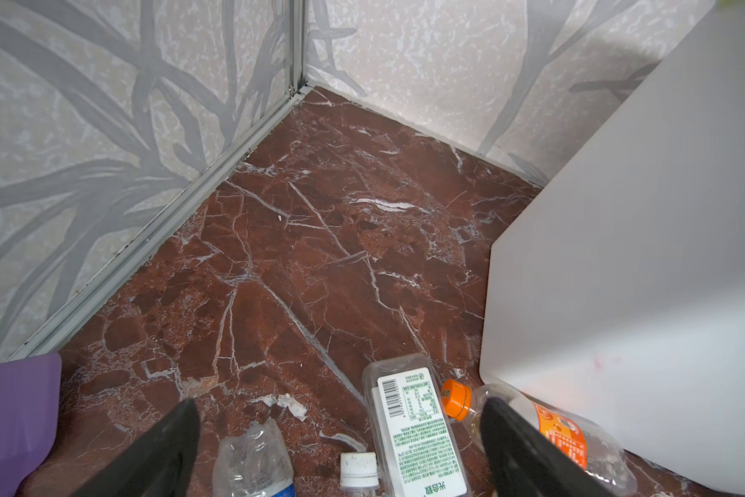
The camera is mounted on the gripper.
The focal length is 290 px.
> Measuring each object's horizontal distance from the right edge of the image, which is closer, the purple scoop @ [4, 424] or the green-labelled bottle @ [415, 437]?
the green-labelled bottle
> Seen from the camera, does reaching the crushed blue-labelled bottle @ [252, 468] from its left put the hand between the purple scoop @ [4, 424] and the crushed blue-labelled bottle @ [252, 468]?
yes
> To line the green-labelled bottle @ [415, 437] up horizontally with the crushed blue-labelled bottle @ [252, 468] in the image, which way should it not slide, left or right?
right
